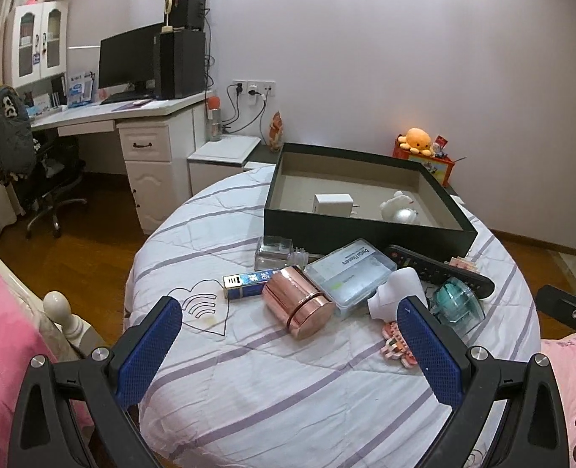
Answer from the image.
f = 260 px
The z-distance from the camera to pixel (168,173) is 1119 mm.
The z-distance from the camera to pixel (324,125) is 1408 mm.
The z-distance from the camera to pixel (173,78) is 1017 mm.
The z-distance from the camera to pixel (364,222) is 281 mm.
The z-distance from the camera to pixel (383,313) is 222 mm.
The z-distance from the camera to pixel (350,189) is 451 mm.
